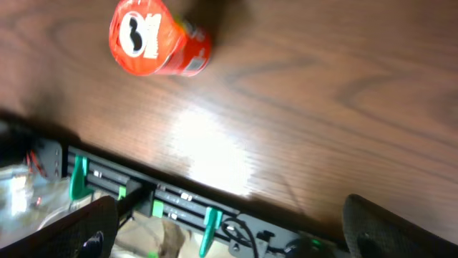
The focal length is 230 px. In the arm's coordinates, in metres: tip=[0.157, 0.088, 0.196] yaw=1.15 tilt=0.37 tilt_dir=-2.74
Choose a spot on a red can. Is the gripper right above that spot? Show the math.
Red can: at (159, 46)
Where the gripper would land: (274, 127)
Offset right in the picture ≈ -0.097 m
Offset up in the picture ≈ 0.087 m
Picture right, in the arm's axes = (cos(yaw), sin(yaw)) = (cos(1.15), sin(1.15)) = (0.408, 0.913)
Picture up, in the arm's axes = (-sin(yaw), cos(yaw)) = (-0.913, 0.408)
Move = offset right × picture right + offset up × picture up = -0.097 × (0.408, 0.913) + 0.087 × (-0.913, 0.408) = (-0.119, -0.053) m
Target = tip + move = (0.157, 0.088) + (-0.119, -0.053) = (0.038, 0.035) m
Distance to move = √((-0.119)² + (-0.053)²) = 0.130 m
Lined up (within 0.02 m)? 0.130 ≥ 0.02, so no
